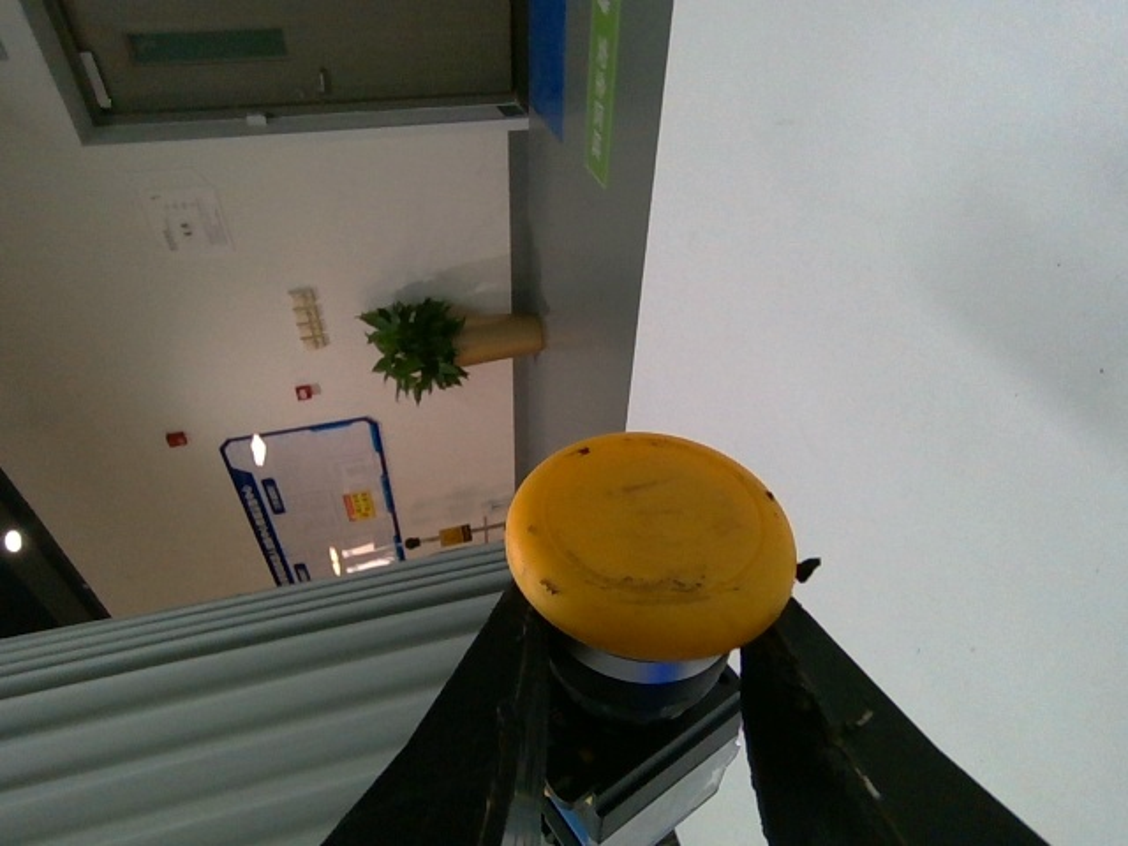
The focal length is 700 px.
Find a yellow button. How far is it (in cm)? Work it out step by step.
Position in the image: (647, 545)
Edges: (506, 547), (794, 547)
Size in the image = 794 − 506 = 288 px
Actual size ≈ 3.4 cm
Depth = focal length × actual size ÷ size in the image = 700 × 3.4 ÷ 288 = 8.3 cm
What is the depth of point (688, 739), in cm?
9.5
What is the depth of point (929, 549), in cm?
26.8
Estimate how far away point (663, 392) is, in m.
0.500
